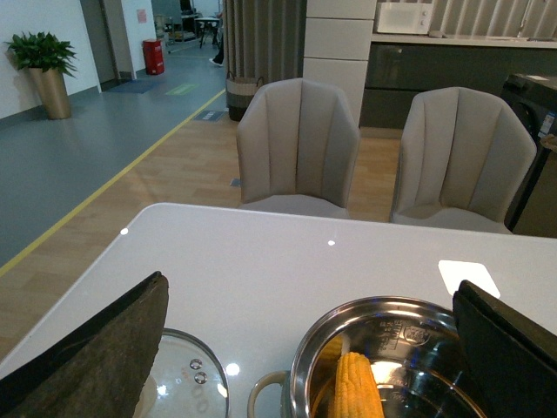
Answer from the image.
If the gripper were to line up with the corn seen at (357, 392), would it shift left or right? Return JSON. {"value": "right"}
how much do i slide the jaws over and up or down so they're lined up on the pot seen at (406, 335)
I need it in meters. Return JSON. Use signs: + is right and up. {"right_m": 0.137, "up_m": -0.244}
How far ahead of the fingertips, along the gripper's axis, is the pot seen at (406, 335) (meters)? Return JSON. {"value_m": 0.191}
What is the depth value of the corn seen at (357, 392) (meters)? Return JSON. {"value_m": 0.343}
In the wrist cam view, is the corn seen at (357, 392) up or down from where the gripper points, and by how much (meters)? Return JSON. Use signs: + is up. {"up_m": -0.255}
